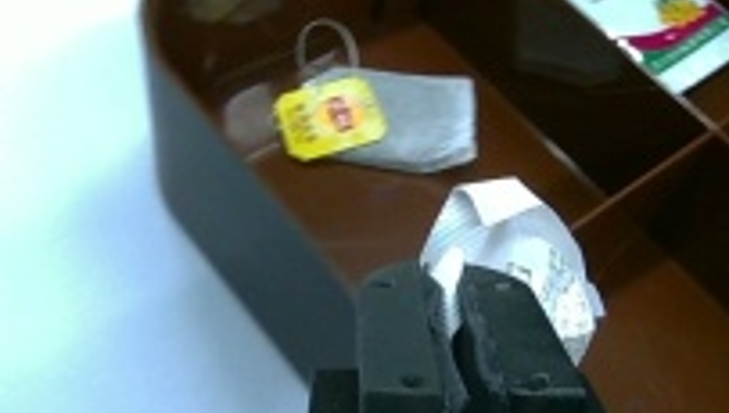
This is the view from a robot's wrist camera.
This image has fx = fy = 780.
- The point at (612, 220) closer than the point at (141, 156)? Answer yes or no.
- yes
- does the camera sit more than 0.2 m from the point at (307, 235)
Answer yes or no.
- no
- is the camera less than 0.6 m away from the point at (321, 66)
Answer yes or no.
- yes
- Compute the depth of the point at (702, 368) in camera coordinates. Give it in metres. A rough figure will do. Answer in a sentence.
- The depth is 0.23 m.
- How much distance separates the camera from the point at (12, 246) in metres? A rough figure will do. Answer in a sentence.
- The point at (12, 246) sits about 0.23 m away.
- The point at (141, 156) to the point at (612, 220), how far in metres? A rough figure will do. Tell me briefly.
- Estimated: 0.14 m.
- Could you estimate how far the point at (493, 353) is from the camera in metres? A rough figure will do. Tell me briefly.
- 0.08 m from the camera.
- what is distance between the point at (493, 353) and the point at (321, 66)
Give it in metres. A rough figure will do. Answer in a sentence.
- The distance is about 0.21 m.
